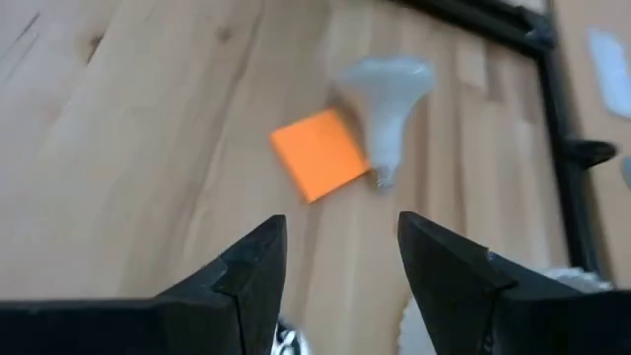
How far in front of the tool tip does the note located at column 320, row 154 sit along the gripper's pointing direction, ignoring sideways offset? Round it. 21cm
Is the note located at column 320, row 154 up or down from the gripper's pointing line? down
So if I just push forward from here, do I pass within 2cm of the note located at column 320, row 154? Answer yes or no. no
